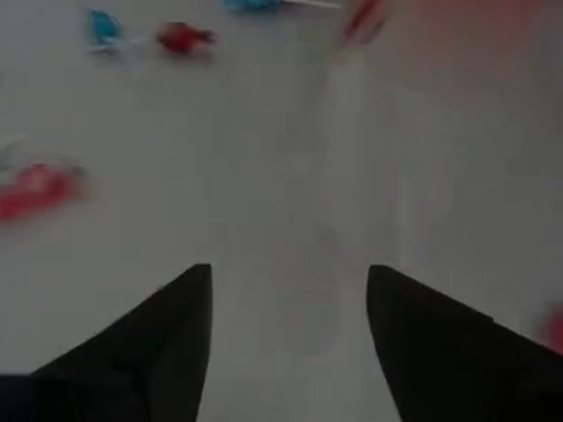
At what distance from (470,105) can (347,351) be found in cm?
19.7

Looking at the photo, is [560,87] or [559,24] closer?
[560,87]

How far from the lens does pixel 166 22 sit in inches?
13.11

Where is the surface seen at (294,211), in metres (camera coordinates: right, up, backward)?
(0.007, 0.000, -0.253)

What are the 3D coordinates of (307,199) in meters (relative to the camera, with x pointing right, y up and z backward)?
(0.014, 0.006, -0.258)

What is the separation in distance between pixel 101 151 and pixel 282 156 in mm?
108

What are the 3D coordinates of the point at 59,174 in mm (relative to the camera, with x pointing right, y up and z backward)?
(-122, 20, -241)

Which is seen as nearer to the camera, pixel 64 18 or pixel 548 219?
pixel 548 219

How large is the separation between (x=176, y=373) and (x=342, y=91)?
0.877 feet

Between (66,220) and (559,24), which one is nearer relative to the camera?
(66,220)

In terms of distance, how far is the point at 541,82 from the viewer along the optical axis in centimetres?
33.4

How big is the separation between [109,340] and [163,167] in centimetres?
20.4

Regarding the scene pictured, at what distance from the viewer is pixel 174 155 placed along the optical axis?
0.27 metres

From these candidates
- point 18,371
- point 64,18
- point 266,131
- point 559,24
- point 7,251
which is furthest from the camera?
point 559,24

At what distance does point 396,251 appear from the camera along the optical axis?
245 mm

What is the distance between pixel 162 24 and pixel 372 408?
292 millimetres

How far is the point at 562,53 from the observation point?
1.165 feet

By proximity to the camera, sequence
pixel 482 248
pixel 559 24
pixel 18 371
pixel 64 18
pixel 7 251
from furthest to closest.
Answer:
pixel 559 24 → pixel 64 18 → pixel 482 248 → pixel 7 251 → pixel 18 371

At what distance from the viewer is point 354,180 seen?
269 millimetres

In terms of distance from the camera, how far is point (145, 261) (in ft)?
0.75

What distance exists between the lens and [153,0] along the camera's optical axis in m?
0.35

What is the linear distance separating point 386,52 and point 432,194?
0.418ft

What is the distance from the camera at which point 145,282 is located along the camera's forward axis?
221mm
